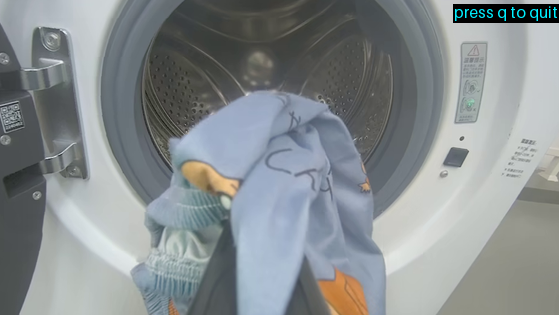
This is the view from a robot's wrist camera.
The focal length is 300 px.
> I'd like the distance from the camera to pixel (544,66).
271 mm
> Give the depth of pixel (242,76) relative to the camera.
585 mm
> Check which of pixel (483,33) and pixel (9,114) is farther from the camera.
pixel (483,33)
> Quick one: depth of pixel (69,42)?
223 mm
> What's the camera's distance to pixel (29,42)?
216 mm
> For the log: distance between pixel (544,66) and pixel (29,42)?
436 mm
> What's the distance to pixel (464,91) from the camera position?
293 mm
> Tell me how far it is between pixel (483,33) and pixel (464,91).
54 mm
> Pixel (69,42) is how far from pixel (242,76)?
380 mm
